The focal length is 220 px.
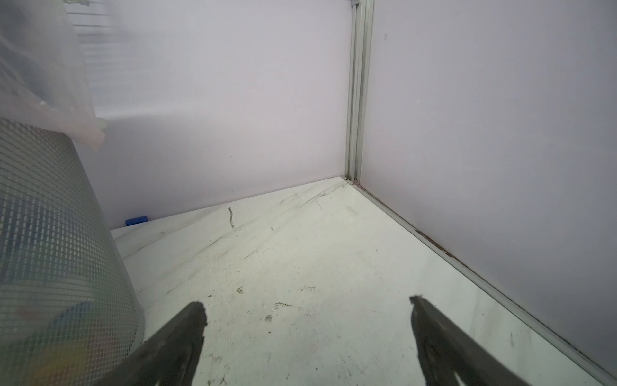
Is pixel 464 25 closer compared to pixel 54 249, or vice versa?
pixel 54 249

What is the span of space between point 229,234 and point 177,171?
0.18 metres

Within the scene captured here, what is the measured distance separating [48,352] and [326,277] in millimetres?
250

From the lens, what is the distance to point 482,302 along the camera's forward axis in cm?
25.9

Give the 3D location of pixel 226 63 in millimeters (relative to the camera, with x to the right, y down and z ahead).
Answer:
(-144, -212, 399)

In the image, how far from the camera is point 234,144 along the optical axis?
0.46 meters

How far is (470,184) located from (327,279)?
254 millimetres

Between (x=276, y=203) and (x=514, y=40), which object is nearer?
(x=514, y=40)

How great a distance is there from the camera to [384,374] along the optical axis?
0.662ft

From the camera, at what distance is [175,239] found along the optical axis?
37.1 cm

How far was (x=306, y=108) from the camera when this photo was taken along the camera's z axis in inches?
19.38

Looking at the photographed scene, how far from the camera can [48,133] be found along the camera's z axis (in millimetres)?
139

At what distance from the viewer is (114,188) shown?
0.41 m

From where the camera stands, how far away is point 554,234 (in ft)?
0.83

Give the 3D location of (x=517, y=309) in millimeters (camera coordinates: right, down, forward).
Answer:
(256, 138, 261)

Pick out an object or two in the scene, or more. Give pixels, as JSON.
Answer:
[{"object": "mesh bin", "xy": [50, 234]}]

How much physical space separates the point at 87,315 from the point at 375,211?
40.1 centimetres

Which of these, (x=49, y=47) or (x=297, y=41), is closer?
(x=49, y=47)
